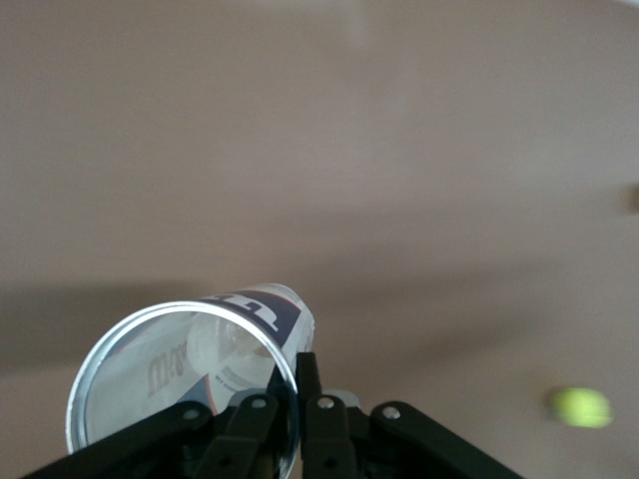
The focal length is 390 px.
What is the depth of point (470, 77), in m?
0.56
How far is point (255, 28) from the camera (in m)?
0.43
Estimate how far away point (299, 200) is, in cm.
47.4
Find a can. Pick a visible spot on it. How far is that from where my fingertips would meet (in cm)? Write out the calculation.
Where the fingertips would meet: pixel (298, 390), depth ≈ 16.4 cm
Can: pixel (212, 348), depth ≈ 22.0 cm
Ahead = object depth - fingertip depth = 22.0 - 16.4 = 5.6 cm
Right of the fingertips ≈ -5.3 cm
Down from the fingertips ≈ -0.2 cm
Straight-line distance = √(ahead² + right² + down²) = √(5.6² + (-5.3)² + (-0.2)²) = 7.7 cm
